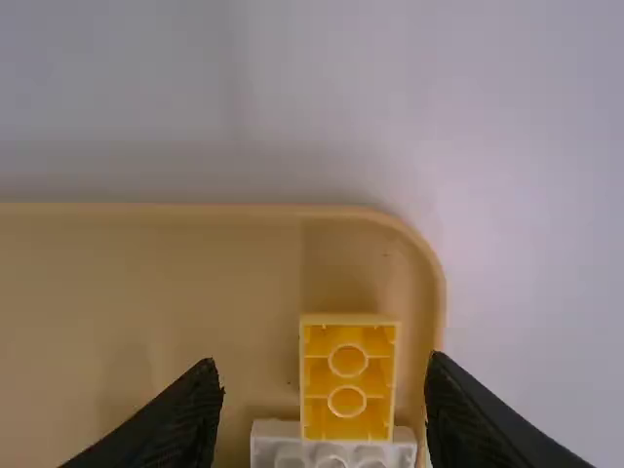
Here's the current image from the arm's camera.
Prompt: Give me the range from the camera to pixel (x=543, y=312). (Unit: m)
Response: 0.155 m

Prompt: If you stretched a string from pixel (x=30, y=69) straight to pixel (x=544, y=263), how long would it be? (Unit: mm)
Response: 203 mm

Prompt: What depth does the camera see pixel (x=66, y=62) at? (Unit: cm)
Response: 13.1 cm

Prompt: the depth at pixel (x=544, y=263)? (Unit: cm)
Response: 14.9 cm

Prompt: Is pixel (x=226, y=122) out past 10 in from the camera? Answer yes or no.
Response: no

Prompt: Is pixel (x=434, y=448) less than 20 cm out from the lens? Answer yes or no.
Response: yes

